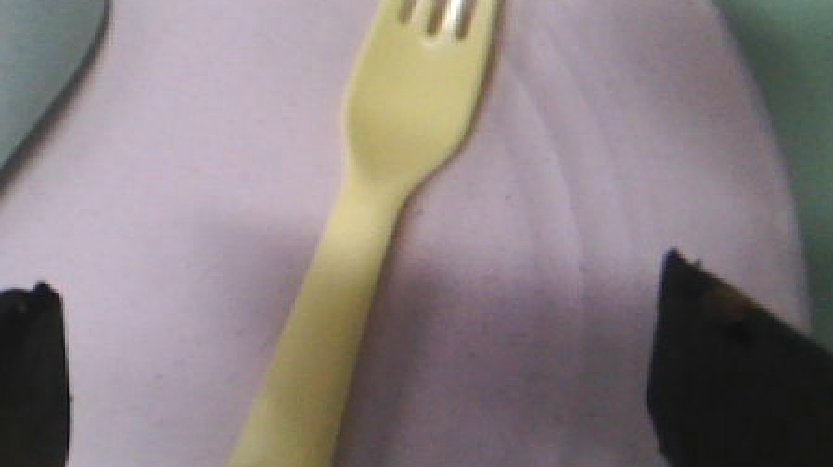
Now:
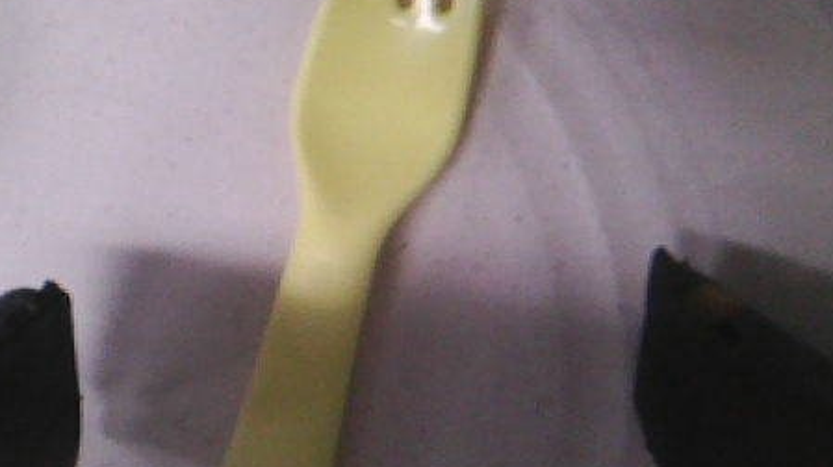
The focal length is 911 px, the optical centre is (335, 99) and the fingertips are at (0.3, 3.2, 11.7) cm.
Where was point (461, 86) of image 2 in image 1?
[470, 94]
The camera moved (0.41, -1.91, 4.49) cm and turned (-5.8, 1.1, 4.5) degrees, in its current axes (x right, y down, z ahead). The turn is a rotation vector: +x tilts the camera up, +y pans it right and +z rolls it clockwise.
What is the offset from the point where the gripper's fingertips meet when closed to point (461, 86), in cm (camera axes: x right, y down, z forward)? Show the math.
Match in image 1: (470, 94)
Lens distortion: small
Corrected for the turn = (470, 94) rotated by (5.8, -1.1, -4.5) degrees = (449, -8)
Parallax in y = -8 − 86 = -94 px
Pixels from centre = -8 − 99 = -107 px
Depth = (focal length × move down − pixels from centre × move ahead) ÷ parallax = (911 × (-1.91) − (-107) × 4.49) ÷ (-94) = (-1740.01 − (-480.43)) ÷ (-94) = -1259.58 ÷ (-94) = 13.4 cm
Right of the camera = (x − centre x) × depth ÷ focal length = (461 − 335) × 13.4 ÷ 911 = 1.9 cm
Down from the camera = (y − centre y) × depth ÷ focal length = (86 − 99) × 13.4 ÷ 911 = -0.2 cm
Offset = (right, down, depth) − fingertips = (1.9, -0.2, 13.4) − (0.3, 3.2, 11.7) = (1.6, -3.4, 1.7) cm
Between the fingers? no
